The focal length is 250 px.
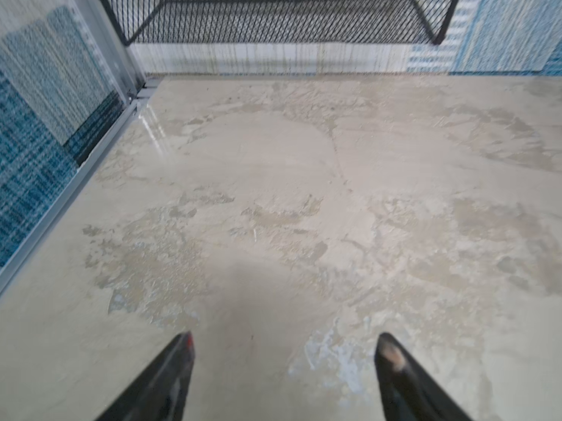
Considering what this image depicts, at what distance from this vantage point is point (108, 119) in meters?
0.404

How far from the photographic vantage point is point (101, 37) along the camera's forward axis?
0.361 m

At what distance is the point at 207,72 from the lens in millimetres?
400

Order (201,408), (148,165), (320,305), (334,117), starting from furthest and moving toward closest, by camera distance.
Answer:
(334,117) → (148,165) → (320,305) → (201,408)

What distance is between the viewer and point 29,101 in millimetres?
286

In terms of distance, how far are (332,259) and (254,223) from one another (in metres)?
0.073

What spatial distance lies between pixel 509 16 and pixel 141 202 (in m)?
0.505

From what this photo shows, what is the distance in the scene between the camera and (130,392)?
69mm

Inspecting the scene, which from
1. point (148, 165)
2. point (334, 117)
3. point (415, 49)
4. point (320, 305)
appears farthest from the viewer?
point (415, 49)

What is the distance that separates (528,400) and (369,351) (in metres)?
0.088

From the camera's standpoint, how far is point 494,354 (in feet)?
0.524

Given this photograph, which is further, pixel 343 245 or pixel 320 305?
pixel 343 245

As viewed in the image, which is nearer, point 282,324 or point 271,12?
point 282,324

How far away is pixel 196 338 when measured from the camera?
17.5cm

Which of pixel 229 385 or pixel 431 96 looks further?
pixel 431 96

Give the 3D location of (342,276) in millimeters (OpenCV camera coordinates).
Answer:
(47, 46, 195)

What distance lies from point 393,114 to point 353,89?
0.072 m

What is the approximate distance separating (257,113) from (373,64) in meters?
0.203

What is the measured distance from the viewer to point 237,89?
362 millimetres

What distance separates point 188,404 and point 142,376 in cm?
10.3

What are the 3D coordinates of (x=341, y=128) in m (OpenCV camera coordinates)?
(0.072, -0.091, 0.298)

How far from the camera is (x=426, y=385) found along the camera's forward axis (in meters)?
0.068

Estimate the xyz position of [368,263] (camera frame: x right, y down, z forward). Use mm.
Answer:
(68, 38, 199)
